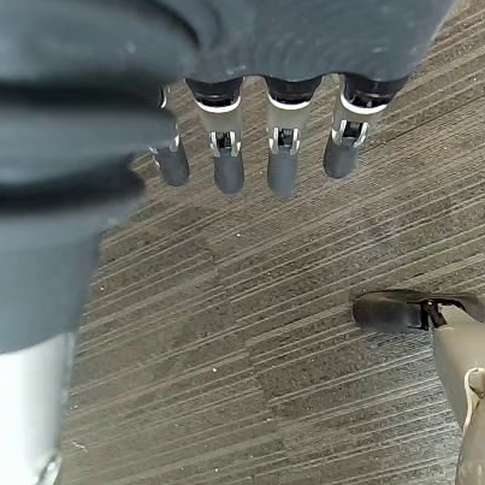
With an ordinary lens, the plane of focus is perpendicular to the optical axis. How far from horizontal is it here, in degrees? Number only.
16
